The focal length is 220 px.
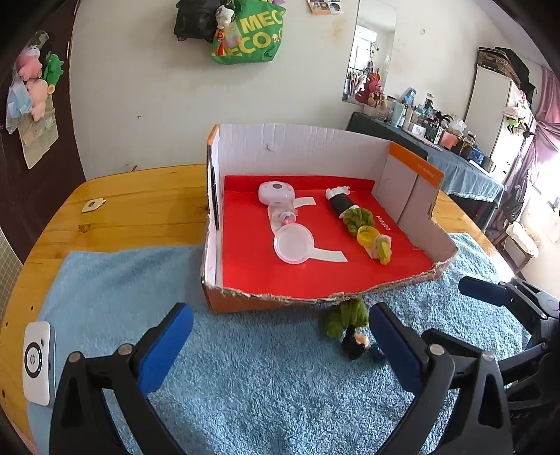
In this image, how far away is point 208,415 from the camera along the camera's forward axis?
0.11m

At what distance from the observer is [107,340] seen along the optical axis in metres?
0.13

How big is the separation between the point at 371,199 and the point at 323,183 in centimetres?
9.1

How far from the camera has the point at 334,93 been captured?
3.464ft

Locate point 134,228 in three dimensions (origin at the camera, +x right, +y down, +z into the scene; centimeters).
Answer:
(-20.4, -2.1, 25.0)

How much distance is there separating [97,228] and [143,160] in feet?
3.75

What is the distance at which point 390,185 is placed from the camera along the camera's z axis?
32.1 cm

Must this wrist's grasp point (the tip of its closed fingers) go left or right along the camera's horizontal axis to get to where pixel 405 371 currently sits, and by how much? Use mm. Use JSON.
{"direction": "right", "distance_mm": 50}

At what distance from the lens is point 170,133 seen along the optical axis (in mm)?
1027

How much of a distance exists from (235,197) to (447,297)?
32.3 centimetres

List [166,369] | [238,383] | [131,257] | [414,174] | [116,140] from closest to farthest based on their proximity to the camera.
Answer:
[166,369] → [238,383] → [131,257] → [414,174] → [116,140]

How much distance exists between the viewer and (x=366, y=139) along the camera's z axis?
295mm

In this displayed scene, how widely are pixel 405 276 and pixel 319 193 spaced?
190 mm

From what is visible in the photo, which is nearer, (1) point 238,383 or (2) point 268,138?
(1) point 238,383

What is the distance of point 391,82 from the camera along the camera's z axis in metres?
0.99

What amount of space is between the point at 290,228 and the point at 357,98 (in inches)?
53.44

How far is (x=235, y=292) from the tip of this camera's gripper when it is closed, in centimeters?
3.4

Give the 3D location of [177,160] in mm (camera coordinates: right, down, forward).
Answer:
(-645, -514, 1158)

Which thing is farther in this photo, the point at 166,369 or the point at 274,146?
the point at 274,146

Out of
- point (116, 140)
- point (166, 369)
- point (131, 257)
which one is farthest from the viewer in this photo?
point (116, 140)

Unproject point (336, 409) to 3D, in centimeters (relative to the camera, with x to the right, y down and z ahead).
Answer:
(4.3, 12.8, 12.5)

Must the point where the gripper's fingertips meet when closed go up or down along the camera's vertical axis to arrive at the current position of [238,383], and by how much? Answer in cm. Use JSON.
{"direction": "down", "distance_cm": 7.1}

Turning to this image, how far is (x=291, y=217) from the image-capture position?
261 millimetres

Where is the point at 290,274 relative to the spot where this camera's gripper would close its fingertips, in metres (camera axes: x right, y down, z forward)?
(0.010, -0.003, 0.081)

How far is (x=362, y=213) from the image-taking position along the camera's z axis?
270mm

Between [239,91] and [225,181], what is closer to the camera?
[225,181]

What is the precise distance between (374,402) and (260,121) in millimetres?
1317
